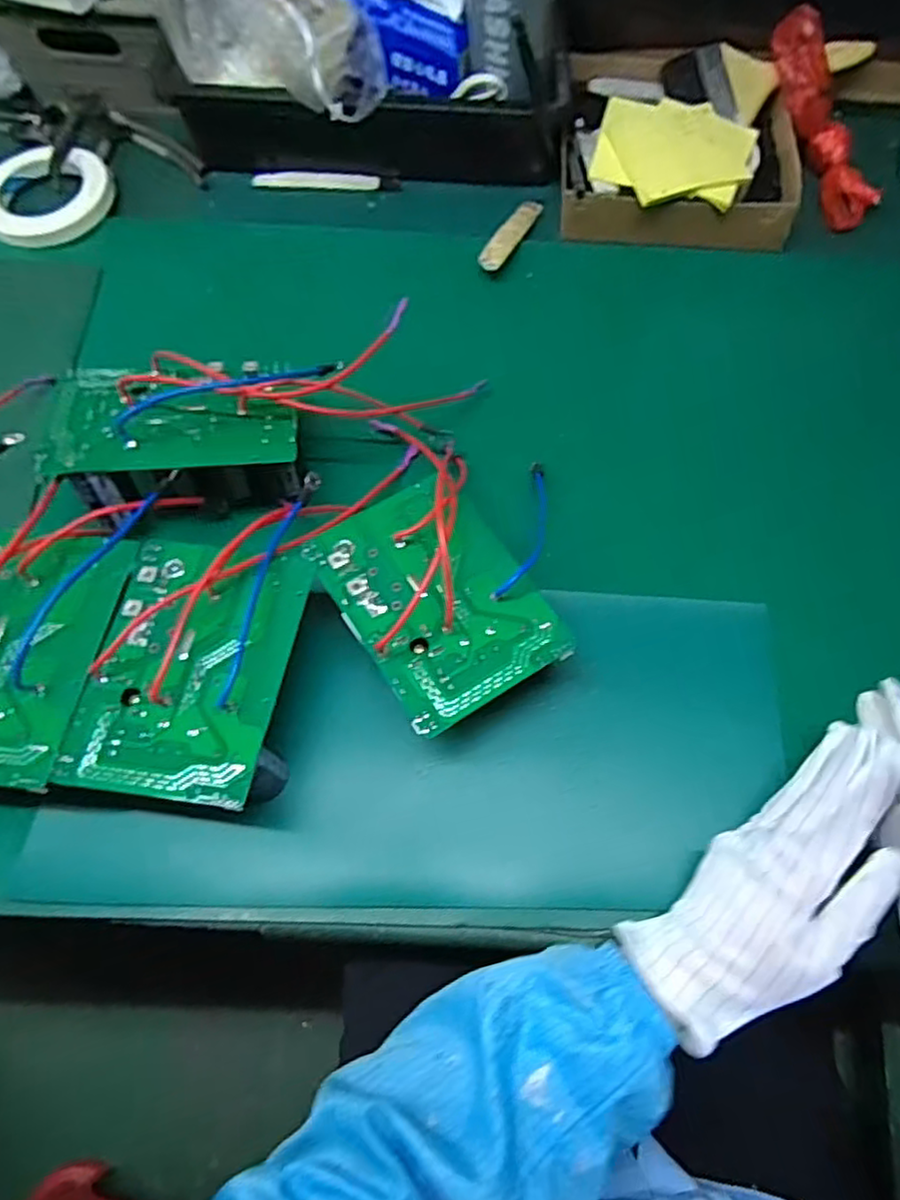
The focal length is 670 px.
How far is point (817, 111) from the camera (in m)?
0.629
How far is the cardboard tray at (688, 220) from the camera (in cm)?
65.1
